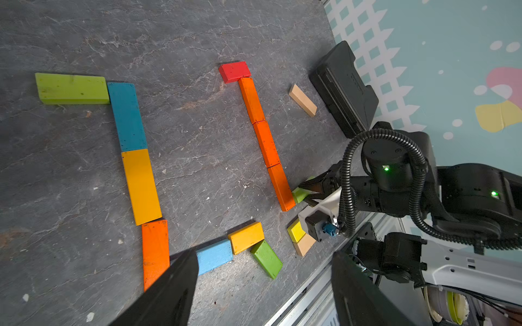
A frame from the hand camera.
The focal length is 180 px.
The straight-line distance between the black case seen at <350, 99> and the red block seen at <234, 70> is 13.3 in.
The object referred to as the yellow block seen at <136, 161> is roughly 3.5 in long.
Measured point to point, the yellow block seen at <136, 161> and the half-hidden green block seen at <60, 88> are 4.3 in apart.
Looking at the black case and the half-hidden green block seen at <60, 88>, the camera sits closer to the half-hidden green block.
In the comparison between the yellow block seen at <136, 161> and the red block seen at <234, 70>, the closer to the camera is the yellow block.
